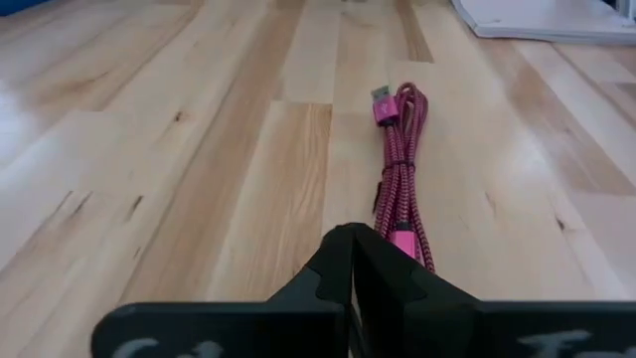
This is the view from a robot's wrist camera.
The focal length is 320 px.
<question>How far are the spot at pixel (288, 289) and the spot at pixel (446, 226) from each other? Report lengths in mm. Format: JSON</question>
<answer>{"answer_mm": 117}</answer>
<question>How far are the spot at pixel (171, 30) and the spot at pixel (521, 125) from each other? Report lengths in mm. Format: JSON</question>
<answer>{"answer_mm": 322}</answer>
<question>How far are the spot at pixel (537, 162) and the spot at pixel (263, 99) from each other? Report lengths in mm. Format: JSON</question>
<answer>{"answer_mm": 184}</answer>
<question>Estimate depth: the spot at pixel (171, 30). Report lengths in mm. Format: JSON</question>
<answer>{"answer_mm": 316}</answer>
